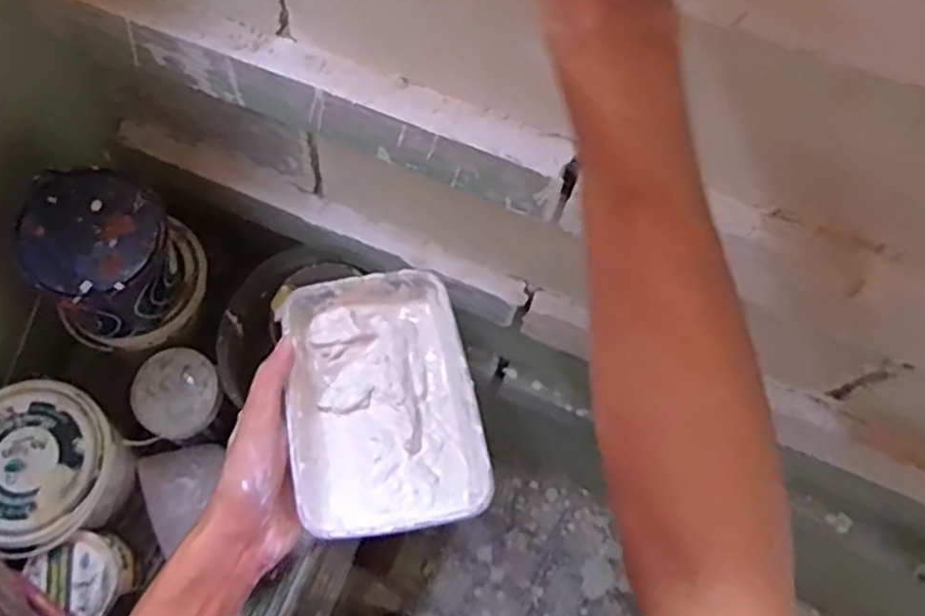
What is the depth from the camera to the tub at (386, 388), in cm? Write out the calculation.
Edges: (358, 275), (401, 533)
Actual size across the line of sight ~ 16.9 cm
Size in the image = sqrt((401 - 358)**2 + (533 - 275)**2) = 262 px
Focal length ~ 720 px
Distance from the camera = focal length * actual size / size in the image = 720 * 16.9 / 262 = 46.4 cm
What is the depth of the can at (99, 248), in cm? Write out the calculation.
Edges: (16, 259), (207, 260)
Actual size across the line of sight ~ 22.4 cm
Size in the image = sqrt((207 - 16)**2 + (260 - 259)**2) = 191 px
Distance from the camera = focal length * actual size / size in the image = 720 * 22.4 / 191 = 84.4 cm
